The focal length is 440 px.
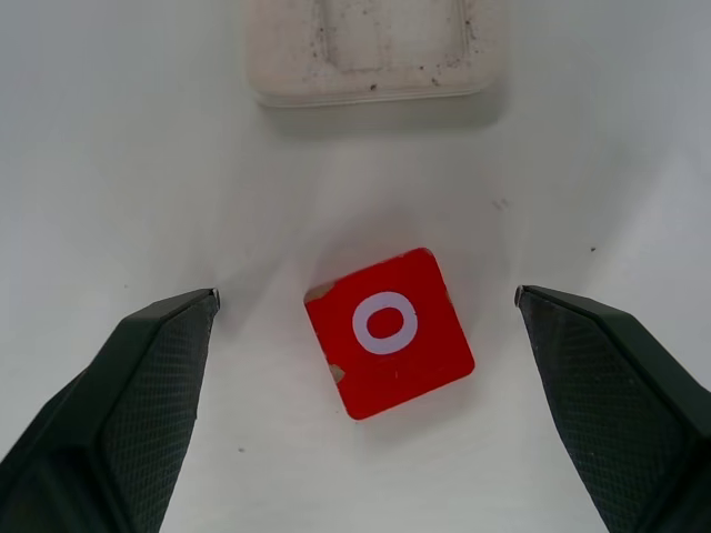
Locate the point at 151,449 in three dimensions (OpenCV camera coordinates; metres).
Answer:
(-0.031, 0.028, 0.067)

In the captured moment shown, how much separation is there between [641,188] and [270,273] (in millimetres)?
96

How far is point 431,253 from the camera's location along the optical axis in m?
0.10

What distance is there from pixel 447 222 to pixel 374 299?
2.7 centimetres

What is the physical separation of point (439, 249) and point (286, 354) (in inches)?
1.77

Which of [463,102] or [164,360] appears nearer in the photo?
[164,360]

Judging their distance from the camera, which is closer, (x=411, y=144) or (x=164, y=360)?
(x=164, y=360)

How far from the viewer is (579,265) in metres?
0.11

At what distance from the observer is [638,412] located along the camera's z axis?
0.06 meters

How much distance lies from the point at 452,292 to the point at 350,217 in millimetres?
31

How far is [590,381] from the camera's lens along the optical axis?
0.240ft

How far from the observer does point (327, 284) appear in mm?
98

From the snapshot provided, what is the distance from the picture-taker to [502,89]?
104 millimetres

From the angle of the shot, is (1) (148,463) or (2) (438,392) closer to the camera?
(1) (148,463)

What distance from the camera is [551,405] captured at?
0.09m

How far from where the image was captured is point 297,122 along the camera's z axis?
0.334 feet

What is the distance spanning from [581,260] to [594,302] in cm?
3.0

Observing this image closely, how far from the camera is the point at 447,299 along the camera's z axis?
3.92 inches

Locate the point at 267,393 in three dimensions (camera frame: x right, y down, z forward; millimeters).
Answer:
(-19, 30, 103)

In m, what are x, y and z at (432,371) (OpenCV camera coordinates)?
(0.019, 0.024, 0.098)

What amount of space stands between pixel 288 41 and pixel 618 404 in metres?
0.10
